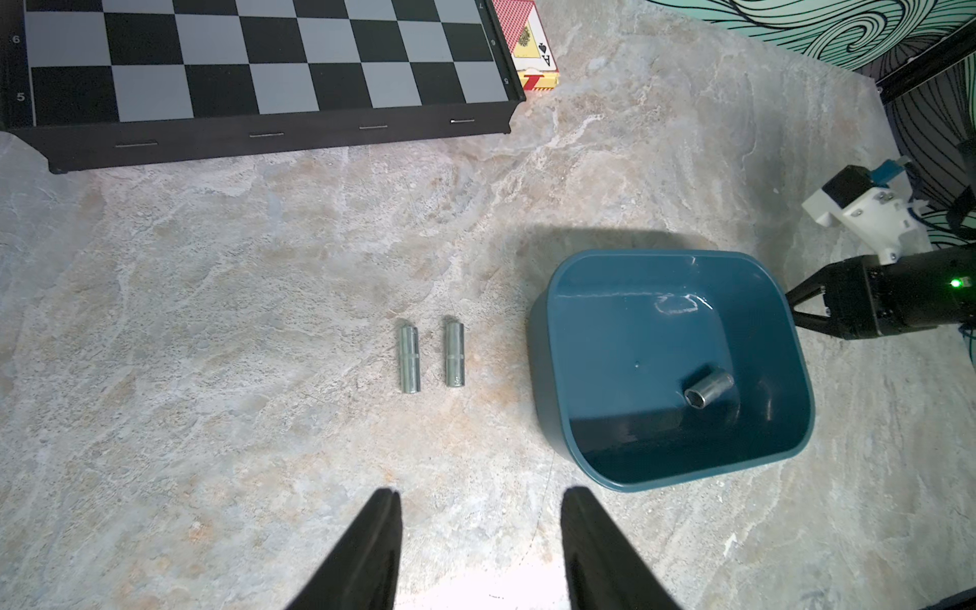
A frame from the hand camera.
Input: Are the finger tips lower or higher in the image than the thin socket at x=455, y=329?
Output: lower
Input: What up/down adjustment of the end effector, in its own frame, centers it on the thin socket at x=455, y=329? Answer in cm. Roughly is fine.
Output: down: 5
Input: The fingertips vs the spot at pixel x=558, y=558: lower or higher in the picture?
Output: higher
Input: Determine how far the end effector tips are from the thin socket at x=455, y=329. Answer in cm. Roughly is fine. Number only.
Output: 18
